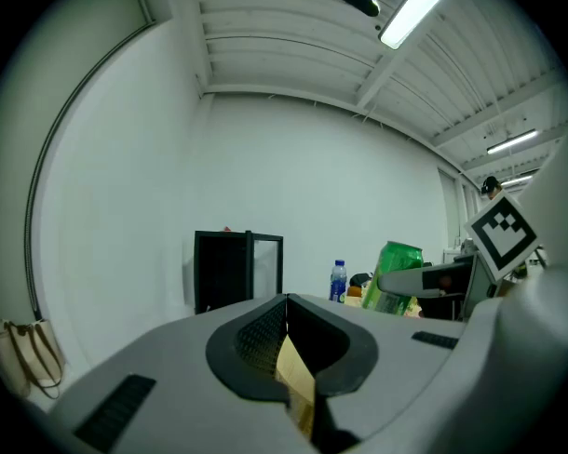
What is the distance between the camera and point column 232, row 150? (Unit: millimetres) 1274
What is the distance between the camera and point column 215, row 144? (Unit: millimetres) 1251
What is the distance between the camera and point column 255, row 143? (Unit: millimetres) 1315
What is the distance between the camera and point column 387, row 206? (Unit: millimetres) 1493
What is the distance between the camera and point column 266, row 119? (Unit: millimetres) 1357
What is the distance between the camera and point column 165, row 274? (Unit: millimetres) 960
